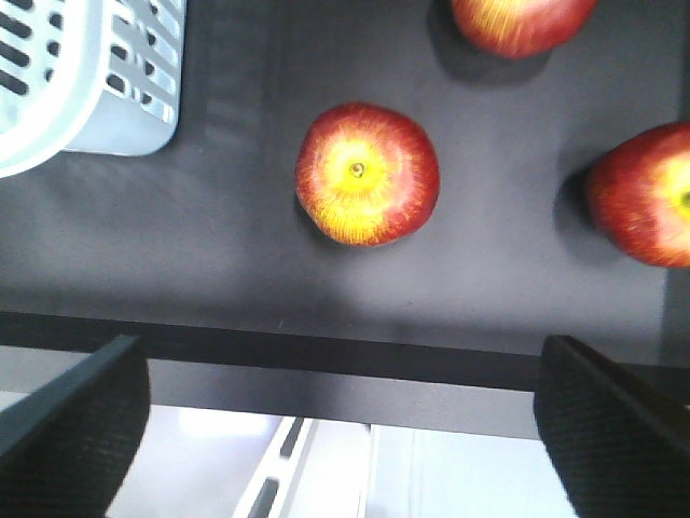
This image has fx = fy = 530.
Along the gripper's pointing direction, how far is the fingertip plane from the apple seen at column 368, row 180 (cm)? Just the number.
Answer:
15
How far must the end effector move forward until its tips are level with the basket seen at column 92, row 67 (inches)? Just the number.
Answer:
4
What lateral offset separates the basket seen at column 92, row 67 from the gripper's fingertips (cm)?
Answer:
left by 10
